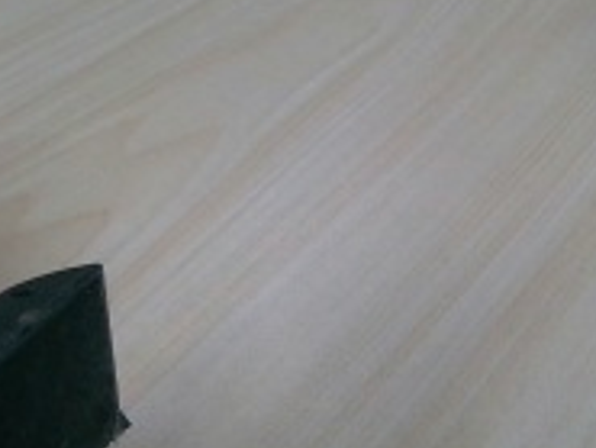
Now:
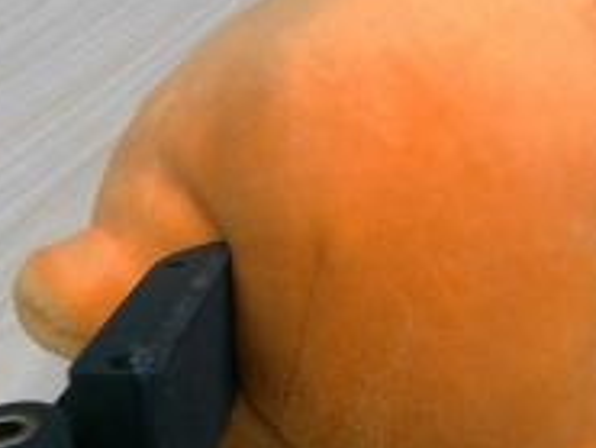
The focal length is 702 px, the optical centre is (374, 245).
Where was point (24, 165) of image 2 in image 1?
[88, 30]
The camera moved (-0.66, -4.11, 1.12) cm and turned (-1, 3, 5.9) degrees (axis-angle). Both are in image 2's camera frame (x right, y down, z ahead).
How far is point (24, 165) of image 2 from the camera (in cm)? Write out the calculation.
In image 1: (88, 30)
Lens distortion: small
With the camera's turn undone = (88, 30) rotated by (1, -3, -5.9) degrees = (21, 45)
Disparity in y = 45 − 165 = -120 px
Pixels from centre = 45 − 245 = -200 px
Depth = (focal length × move down − pixels from centre × move ahead) / disparity = (702 × (-4.11) − (-200) × 1.12) / (-120) = (-2885.22 − (-224)) / (-120) = -2661.22 / (-120) = 22.2 cm
